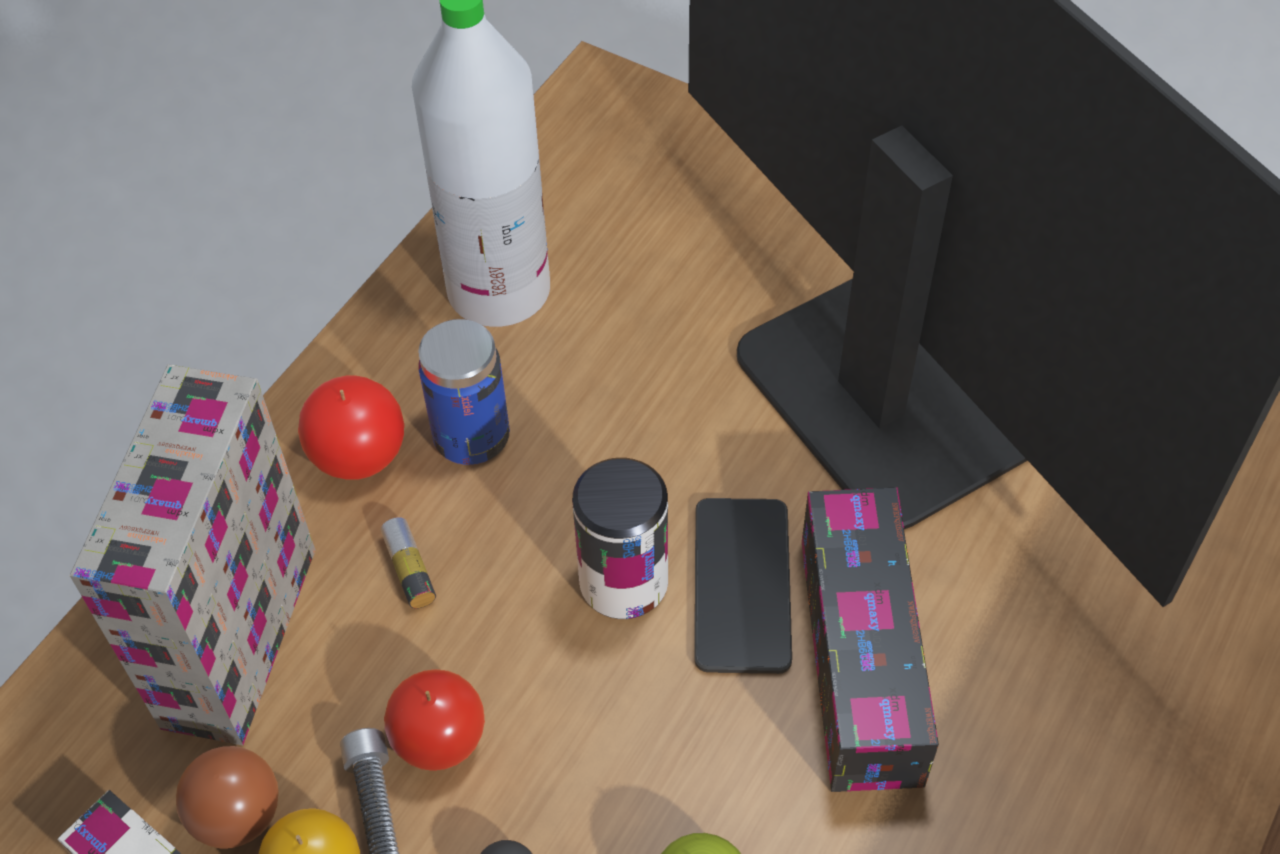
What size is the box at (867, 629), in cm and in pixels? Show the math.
Physical size ≈ 21.2 cm
Endpoints: (851, 489), (887, 788)
Size in pixels = √((887 − 851)² + (788 − 489)²) = 301 px
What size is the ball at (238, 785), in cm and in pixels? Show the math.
Physical size ≈ 6.6 cm
Endpoints: (190, 834), (264, 760)
Size in pixels = √((264 − 190)² + (834 − 760)²) = 105 px
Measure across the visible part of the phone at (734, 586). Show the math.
Physical size ≈ 6.9 cm
Endpoints: (695, 586), (789, 586)
Size in pixels = 789 − 695 = 94 px
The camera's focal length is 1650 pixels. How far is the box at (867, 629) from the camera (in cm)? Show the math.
Distance from the camera = focal length × physical size ÷ size in pixels = 1650 × 21.2 ÷ 301 = 116.2 cm
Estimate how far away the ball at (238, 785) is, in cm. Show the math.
Distance from the camera = focal length × physical size ÷ size in pixels = 1650 × 6.6 ÷ 105 = 103.7 cm
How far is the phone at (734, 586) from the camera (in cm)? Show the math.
Distance from the camera = focal length × physical size ÷ size in pixels = 1650 × 6.9 ÷ 94 = 121.1 cm
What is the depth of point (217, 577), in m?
1.059
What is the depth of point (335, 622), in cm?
121.4
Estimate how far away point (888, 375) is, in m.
1.239
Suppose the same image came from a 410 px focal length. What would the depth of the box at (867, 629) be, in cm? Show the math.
Distance from the camera = focal length × physical size ÷ size in pixels = 410 × 21.2 ÷ 301 = 28.9 cm
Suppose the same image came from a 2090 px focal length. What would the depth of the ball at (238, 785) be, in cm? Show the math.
Distance from the camera = focal length × physical size ÷ size in pixels = 2090 × 6.6 ÷ 105 = 131.4 cm
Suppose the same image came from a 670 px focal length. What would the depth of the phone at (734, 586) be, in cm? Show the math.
Distance from the camera = focal length × physical size ÷ size in pixels = 670 × 6.9 ÷ 94 = 49.2 cm
